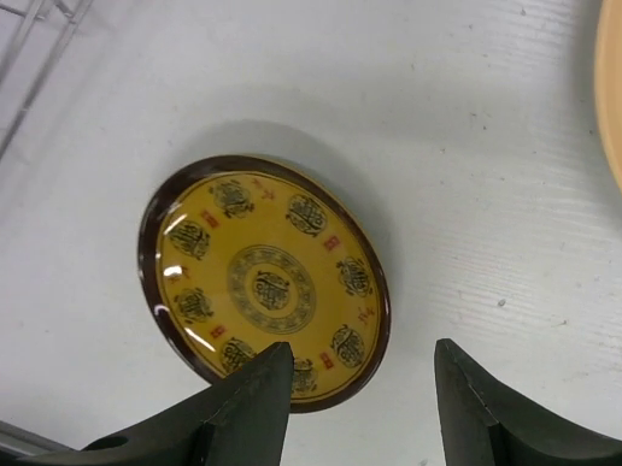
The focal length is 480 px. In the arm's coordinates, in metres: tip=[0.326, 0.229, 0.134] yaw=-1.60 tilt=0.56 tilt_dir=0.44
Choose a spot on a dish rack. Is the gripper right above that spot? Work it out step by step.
Dish rack: at (33, 25)
Spot straight below the gripper: (426, 252)
Gap right in the image: about -0.208 m
Gap up in the image: about 0.111 m
Image right, in the arm's axes = (cos(yaw), sin(yaw)) = (cos(-1.60), sin(-1.60)) = (-0.029, -1.000)
Image up, in the arm's axes = (-sin(yaw), cos(yaw)) = (1.000, -0.029)
Move = gap right * image right + gap up * image up = -0.208 * (-0.029, -1.000) + 0.111 * (1.000, -0.029) = (0.117, 0.205) m
Goal = tip + move = (0.326, 0.229) + (0.117, 0.205) = (0.443, 0.434) m
Length of the move = sqrt(0.117^2 + 0.205^2) = 0.236 m
Lined up (within 0.02 m)? 0.236 >= 0.02, so no
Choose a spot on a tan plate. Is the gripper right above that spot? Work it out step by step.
Tan plate: at (254, 260)
Spot straight below the gripper: (426, 252)
Gap right in the image: about -0.093 m
Gap up in the image: about -0.009 m
Image right, in the arm's axes = (cos(yaw), sin(yaw)) = (cos(-1.60), sin(-1.60)) = (-0.029, -1.000)
Image up, in the arm's axes = (-sin(yaw), cos(yaw)) = (1.000, -0.029)
Move = gap right * image right + gap up * image up = -0.093 * (-0.029, -1.000) + (-0.009) * (1.000, -0.029) = (-0.006, 0.093) m
Goal = tip + move = (0.326, 0.229) + (-0.006, 0.093) = (0.320, 0.322) m
Length of the move = sqrt((-0.006)^2 + 0.093^2) = 0.093 m
Lined up (within 0.02 m)? 0.093 >= 0.02, so no
